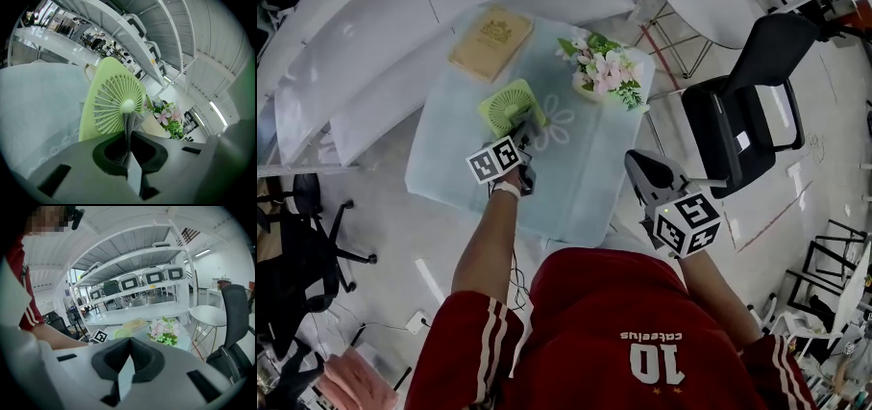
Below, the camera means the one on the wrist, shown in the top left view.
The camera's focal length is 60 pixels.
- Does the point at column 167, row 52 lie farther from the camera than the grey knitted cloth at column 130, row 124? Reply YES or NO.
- YES
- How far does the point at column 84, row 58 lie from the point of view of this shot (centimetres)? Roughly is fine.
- roughly 34 cm
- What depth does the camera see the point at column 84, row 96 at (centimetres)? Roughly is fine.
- roughly 15 cm
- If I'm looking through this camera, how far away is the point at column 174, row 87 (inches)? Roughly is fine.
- roughly 153 in
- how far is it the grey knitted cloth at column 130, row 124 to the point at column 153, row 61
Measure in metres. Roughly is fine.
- roughly 0.64 m
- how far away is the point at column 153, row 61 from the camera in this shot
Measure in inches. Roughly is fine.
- roughly 20 in
